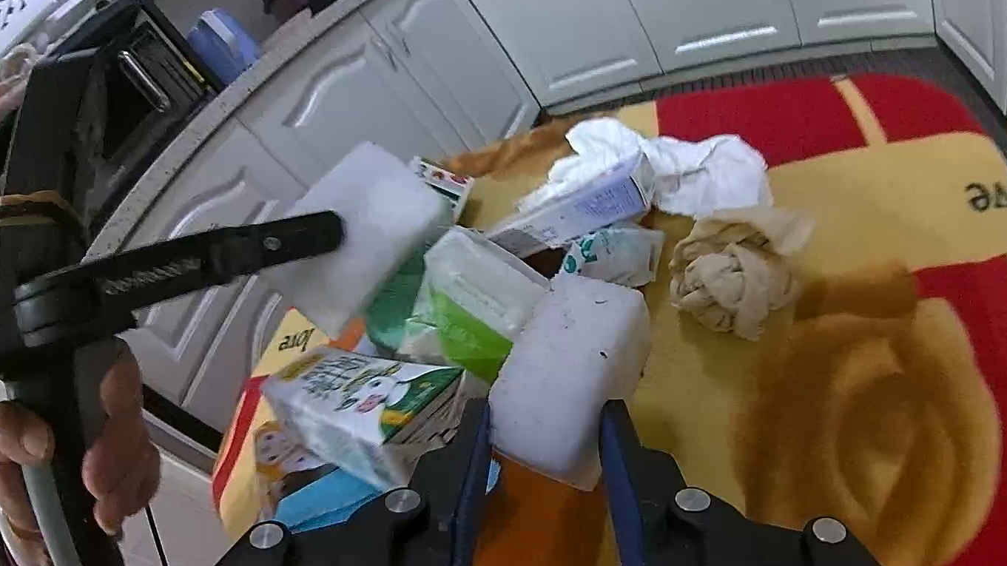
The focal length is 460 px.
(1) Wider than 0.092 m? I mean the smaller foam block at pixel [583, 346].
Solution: no
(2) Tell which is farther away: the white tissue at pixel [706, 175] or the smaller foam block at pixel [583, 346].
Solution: Looks like the white tissue.
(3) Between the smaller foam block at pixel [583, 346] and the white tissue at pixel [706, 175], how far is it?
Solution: 135 mm or so.
